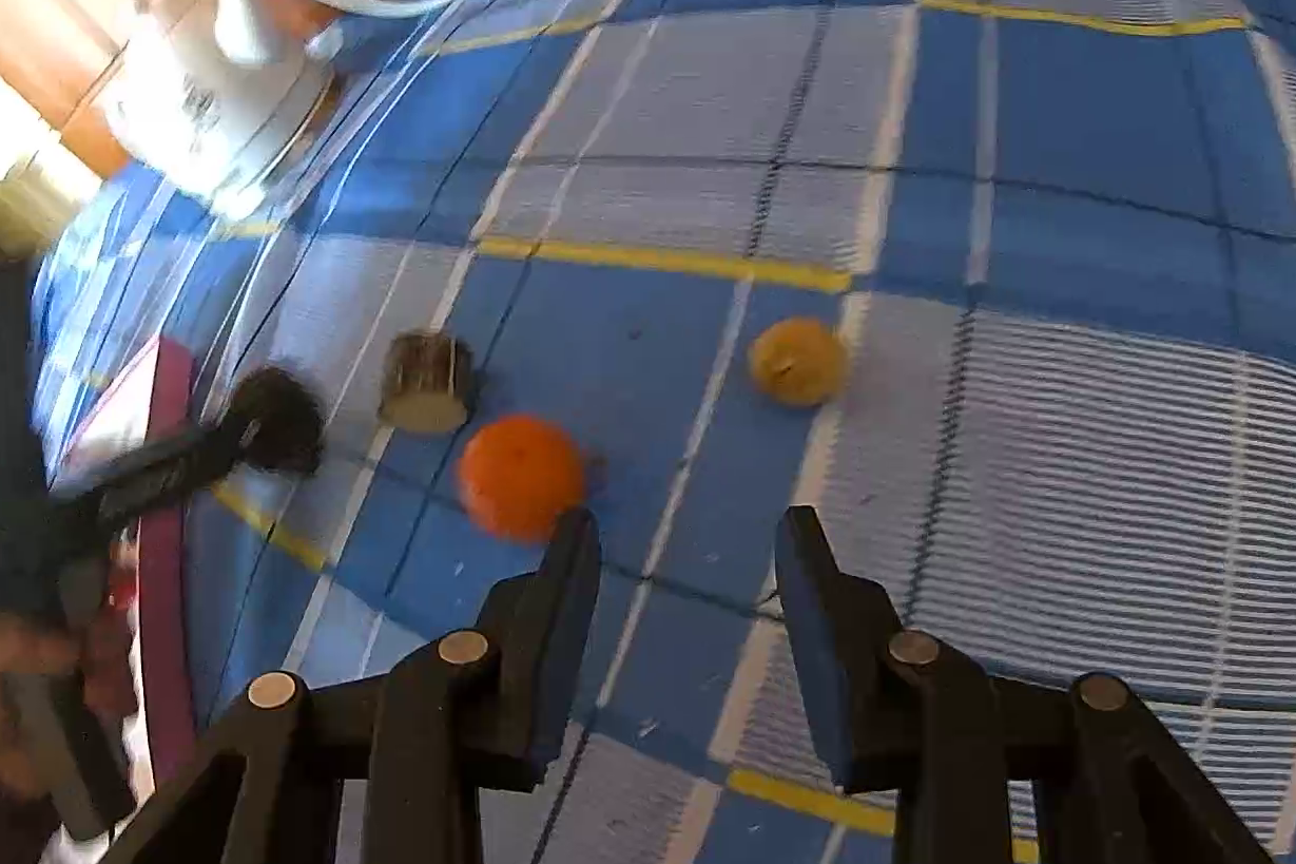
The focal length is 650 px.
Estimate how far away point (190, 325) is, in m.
0.37
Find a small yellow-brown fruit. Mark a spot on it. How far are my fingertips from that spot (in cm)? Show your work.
Where the fingertips would meet: at (692, 529), depth ≈ 12.9 cm
Small yellow-brown fruit: at (796, 359), depth ≈ 18.2 cm
Ahead = object depth - fingertip depth = 18.2 - 12.9 = 5.3 cm
Right of the fingertips ≈ 3.0 cm
Down from the fingertips ≈ -3.4 cm
Distance = √(ahead² + right² + down²) = √(5.3² + 3.0² + (-3.4)²) = 7.0 cm
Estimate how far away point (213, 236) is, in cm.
41.6
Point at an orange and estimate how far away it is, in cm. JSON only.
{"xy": [521, 468], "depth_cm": 18.3}
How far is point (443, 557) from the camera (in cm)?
21.2
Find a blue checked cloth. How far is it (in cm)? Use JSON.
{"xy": [1172, 254], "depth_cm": 16.9}
